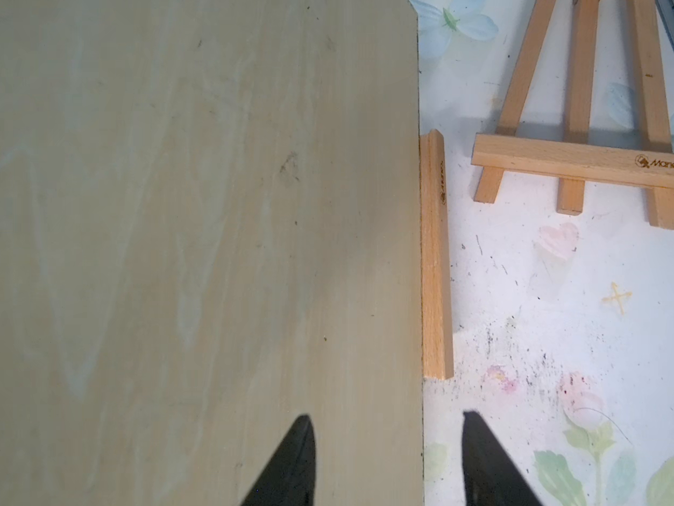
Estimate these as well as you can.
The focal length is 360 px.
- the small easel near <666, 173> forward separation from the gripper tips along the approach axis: 22.5 centimetres
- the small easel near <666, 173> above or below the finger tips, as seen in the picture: Above
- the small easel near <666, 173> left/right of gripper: Right
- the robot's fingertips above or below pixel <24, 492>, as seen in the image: Above
